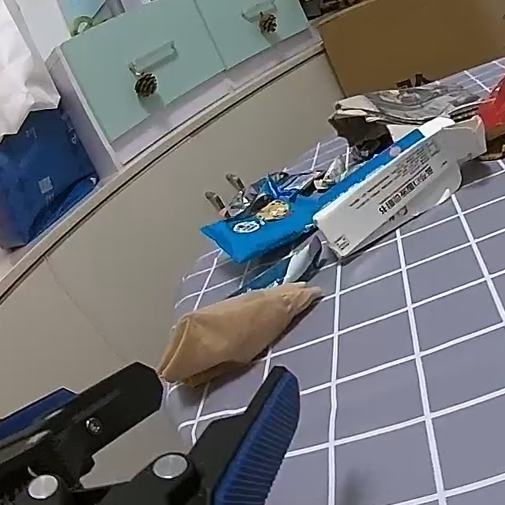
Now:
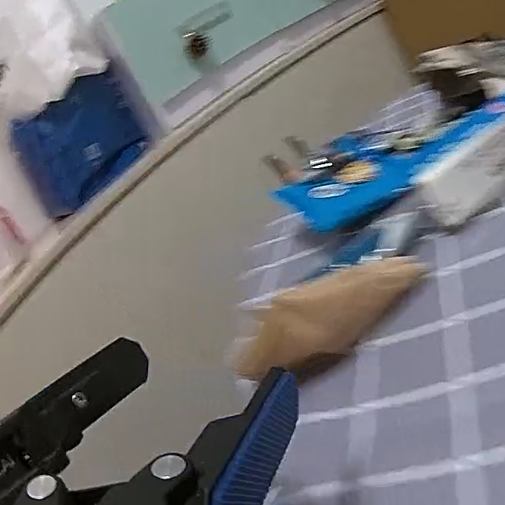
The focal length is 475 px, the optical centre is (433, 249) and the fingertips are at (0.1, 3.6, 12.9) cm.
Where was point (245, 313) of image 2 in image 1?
[173, 330]
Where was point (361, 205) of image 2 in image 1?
[273, 239]
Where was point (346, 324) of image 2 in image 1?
[250, 338]
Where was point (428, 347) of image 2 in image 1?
[319, 356]
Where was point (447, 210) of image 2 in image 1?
[341, 243]
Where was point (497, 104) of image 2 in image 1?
[394, 148]
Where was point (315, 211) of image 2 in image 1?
[233, 245]
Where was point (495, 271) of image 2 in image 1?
[376, 293]
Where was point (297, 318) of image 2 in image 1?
[208, 332]
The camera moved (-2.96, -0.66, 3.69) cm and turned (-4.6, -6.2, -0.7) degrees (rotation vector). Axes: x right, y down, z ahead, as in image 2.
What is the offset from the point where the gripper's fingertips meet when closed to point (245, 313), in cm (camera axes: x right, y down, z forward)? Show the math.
Same point in image 1: (173, 330)
Lens distortion: too large to triangulate
Estimated depth ≈ 26.5 cm
Right of the camera ≈ -11.1 cm
Down from the camera ≈ 3.8 cm
From the fingertips = (right, down, depth) - fingertips = (-11.1, 3.8, 26.5) - (0.1, 3.6, 12.9) = (-11.2, 0.2, 13.6) cm
Is that point where the fingertips would close? no
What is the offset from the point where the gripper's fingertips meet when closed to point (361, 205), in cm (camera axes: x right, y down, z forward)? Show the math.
Same point in image 1: (273, 239)
Lens distortion: too large to triangulate
Estimated depth ≈ 27.5 cm
Right of the camera = (x - centre x) * depth / focal length = (361 - 433) * 27.5 / 475 = -4.2 cm
Down from the camera = (y - centre y) * depth / focal length = (205 - 249) * 27.5 / 475 = -2.5 cm
From the fingertips = (right, down, depth) - fingertips = (-4.2, -2.5, 27.5) - (0.1, 3.6, 12.9) = (-4.3, -6.1, 14.6) cm
Is that point where the fingertips would close? no
